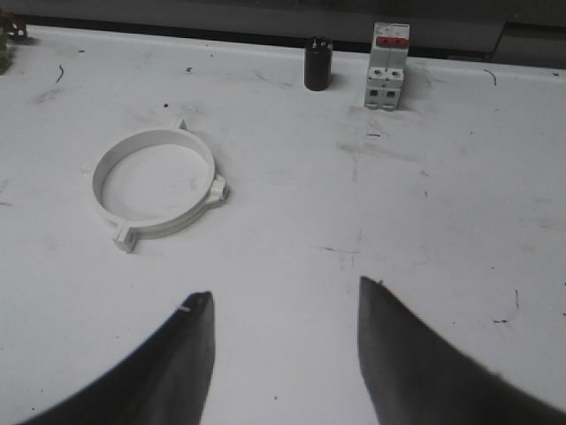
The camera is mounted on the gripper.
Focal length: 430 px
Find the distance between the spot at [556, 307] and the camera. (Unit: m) 0.344 meters
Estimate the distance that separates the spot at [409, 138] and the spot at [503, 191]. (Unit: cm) 10.2 centimeters
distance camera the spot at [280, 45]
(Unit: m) 0.560 meters
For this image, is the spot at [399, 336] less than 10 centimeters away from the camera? Yes
